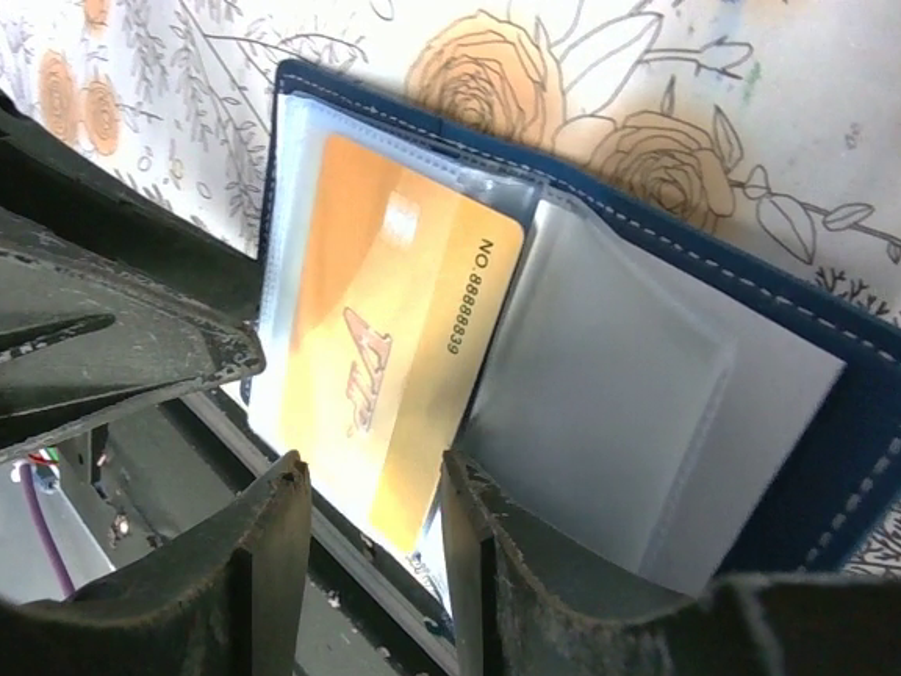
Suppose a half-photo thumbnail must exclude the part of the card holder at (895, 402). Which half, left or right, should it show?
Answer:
left
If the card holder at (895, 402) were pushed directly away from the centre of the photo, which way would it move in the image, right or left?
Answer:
right
